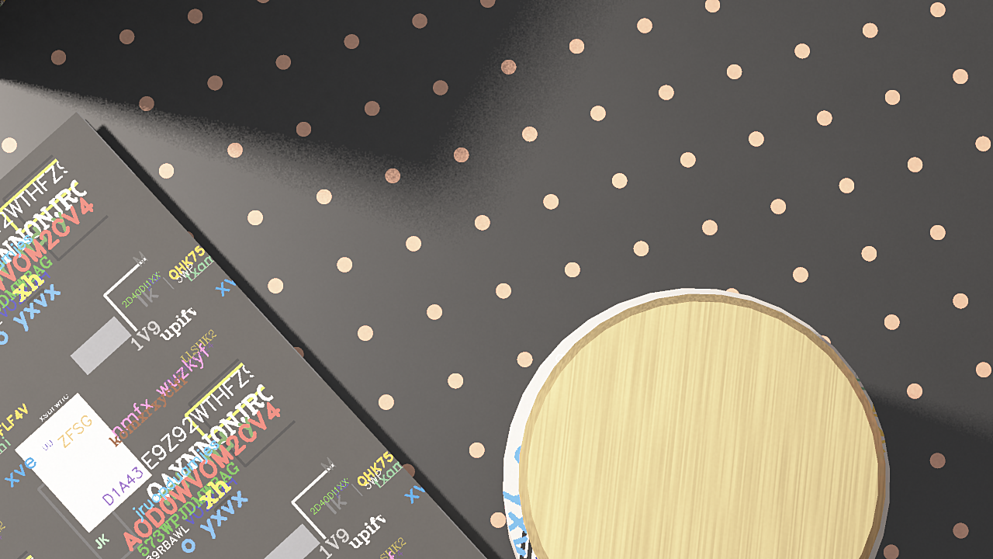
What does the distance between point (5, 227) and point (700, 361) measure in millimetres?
215

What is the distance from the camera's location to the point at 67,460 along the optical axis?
66.9cm

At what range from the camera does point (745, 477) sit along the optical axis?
555mm

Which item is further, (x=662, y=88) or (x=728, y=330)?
(x=662, y=88)

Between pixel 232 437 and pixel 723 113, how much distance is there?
0.160 metres

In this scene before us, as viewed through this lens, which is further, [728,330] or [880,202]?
[880,202]

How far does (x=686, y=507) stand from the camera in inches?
21.83

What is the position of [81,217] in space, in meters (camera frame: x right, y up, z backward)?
(-0.111, 0.017, -0.677)

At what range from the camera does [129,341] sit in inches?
26.48

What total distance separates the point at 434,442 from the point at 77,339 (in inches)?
3.91

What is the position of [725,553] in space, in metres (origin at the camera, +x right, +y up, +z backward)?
(0.050, -0.060, -0.553)

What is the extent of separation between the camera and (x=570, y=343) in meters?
0.578

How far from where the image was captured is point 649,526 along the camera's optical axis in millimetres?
554

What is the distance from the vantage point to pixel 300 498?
26.26 inches

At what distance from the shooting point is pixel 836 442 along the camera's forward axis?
556mm

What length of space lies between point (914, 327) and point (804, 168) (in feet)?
0.172

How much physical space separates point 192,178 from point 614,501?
189mm

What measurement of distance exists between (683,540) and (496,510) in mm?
130

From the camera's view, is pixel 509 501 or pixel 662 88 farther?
pixel 662 88

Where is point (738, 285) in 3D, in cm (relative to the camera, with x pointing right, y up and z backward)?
(6.6, -0.2, -68.4)

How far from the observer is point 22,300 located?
67.4 centimetres
